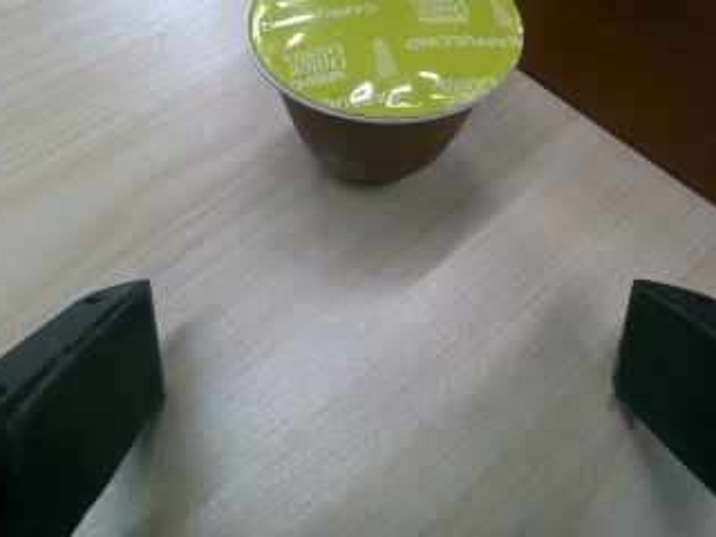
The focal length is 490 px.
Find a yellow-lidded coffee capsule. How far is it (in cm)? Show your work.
Position in the image: (394, 61)
Edges: (256, 61), (515, 61)
Size in pixels = 515 − 256 = 259 px
True size ≈ 4.8 cm
Depth = focal length × true size ÷ size in pixels = 490 × 4.8 ÷ 259 = 9.1 cm
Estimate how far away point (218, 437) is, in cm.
9.8
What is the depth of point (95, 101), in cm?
13.7
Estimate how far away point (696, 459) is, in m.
0.072
